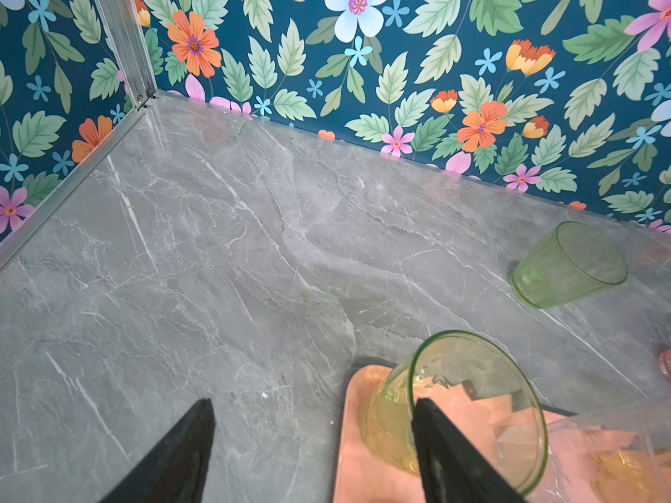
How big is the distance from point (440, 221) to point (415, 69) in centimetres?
22.4

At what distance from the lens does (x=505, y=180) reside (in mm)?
572

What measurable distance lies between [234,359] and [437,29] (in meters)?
0.482

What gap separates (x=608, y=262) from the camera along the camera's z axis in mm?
363

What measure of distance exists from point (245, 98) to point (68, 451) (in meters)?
0.512

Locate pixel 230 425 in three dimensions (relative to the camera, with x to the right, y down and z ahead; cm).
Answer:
(-9.8, 15.0, 25.2)

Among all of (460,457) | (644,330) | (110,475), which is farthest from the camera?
(644,330)

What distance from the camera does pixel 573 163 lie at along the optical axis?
1.742 feet

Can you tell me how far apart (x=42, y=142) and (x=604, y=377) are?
2.604ft

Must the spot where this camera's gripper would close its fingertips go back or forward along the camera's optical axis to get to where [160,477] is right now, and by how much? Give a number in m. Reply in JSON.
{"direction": "back", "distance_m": 0.033}

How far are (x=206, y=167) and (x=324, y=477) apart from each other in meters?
0.395

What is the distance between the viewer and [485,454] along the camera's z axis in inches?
7.54

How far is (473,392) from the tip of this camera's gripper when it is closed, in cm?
16.0

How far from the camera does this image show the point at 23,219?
1.169ft

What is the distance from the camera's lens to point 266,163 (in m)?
0.444

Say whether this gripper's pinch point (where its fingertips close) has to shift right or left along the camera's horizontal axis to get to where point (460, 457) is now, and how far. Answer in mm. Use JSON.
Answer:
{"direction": "right", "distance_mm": 37}

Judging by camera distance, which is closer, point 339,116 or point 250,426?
point 250,426

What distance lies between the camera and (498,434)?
190 millimetres

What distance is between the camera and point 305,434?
263 mm

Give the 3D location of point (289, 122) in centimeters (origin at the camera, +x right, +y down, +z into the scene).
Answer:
(-8.9, -22.9, 53.1)

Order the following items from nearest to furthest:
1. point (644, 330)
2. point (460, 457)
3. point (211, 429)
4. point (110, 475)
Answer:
1. point (460, 457)
2. point (211, 429)
3. point (110, 475)
4. point (644, 330)

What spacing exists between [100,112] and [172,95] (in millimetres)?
121

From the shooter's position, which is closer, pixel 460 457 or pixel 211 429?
pixel 460 457

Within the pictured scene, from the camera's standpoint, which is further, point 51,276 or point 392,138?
point 392,138

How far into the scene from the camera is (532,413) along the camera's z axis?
176mm

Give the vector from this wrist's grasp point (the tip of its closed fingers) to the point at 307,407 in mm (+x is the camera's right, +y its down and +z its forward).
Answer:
(-22, 93, 182)

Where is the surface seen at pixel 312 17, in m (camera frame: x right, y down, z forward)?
(-0.036, -0.319, 0.413)
